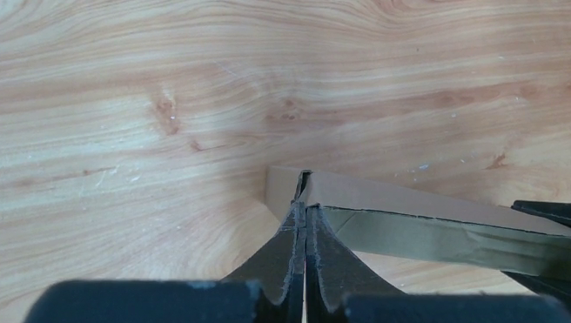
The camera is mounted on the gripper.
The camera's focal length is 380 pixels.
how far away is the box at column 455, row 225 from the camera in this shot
About 170 millimetres
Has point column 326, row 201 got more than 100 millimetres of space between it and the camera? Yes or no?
Yes
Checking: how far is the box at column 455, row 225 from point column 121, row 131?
About 228 millimetres
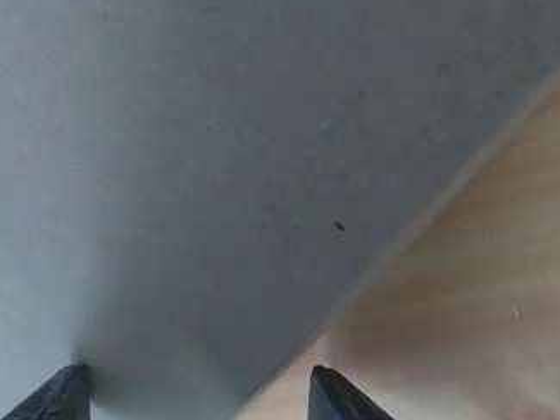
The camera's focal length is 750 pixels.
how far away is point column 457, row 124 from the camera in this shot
About 92 millimetres
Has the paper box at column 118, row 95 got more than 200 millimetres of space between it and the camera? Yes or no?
No
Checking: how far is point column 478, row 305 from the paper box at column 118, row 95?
About 72 millimetres
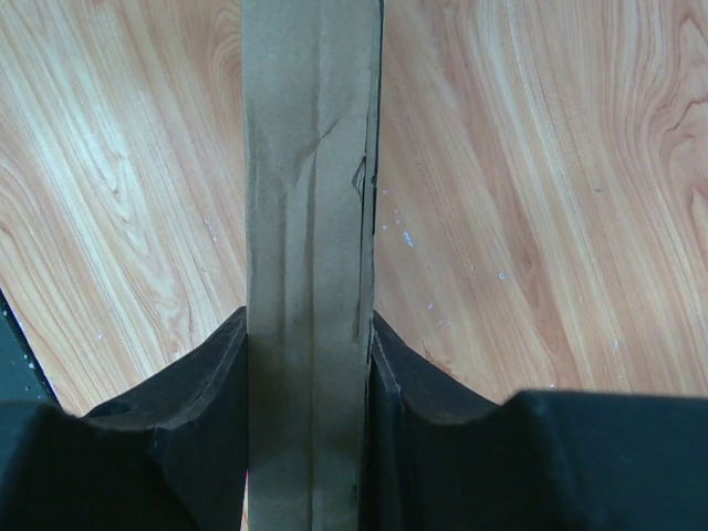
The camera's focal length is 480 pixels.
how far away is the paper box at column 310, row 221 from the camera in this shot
About 111 millimetres
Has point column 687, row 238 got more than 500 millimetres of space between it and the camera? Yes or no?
No
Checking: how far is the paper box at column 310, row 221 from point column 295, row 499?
About 72 millimetres
